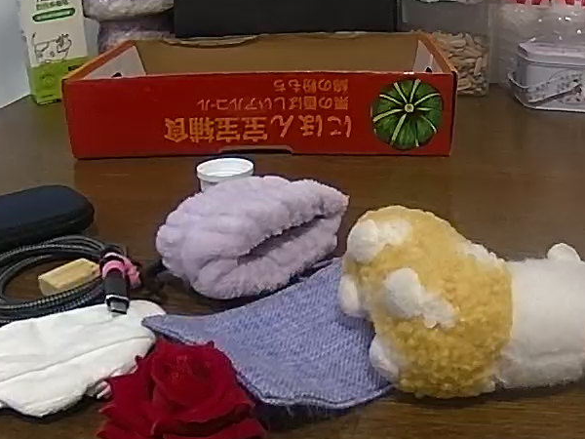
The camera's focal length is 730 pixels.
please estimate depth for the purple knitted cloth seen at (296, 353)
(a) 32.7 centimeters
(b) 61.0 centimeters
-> a
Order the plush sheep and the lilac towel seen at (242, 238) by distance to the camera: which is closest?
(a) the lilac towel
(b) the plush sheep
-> b
